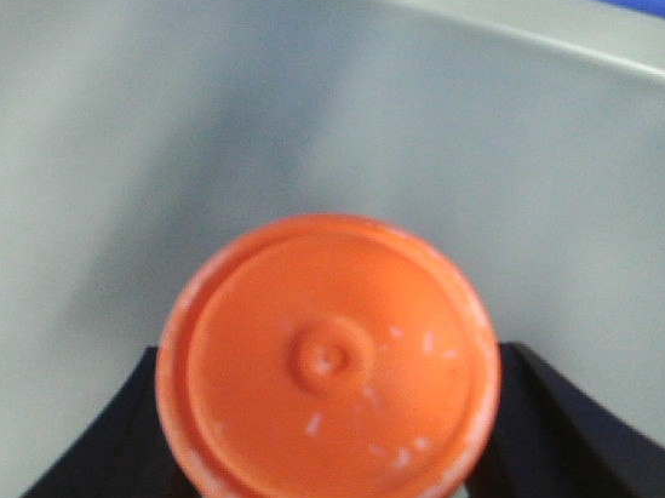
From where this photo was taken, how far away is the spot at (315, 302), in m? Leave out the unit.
0.087
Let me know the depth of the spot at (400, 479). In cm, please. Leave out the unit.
7.6
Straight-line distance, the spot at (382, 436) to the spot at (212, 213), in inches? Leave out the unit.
5.6
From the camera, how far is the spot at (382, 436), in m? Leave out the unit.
0.079
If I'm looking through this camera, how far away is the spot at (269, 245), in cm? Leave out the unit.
9.0
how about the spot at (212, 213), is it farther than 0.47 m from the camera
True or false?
False.
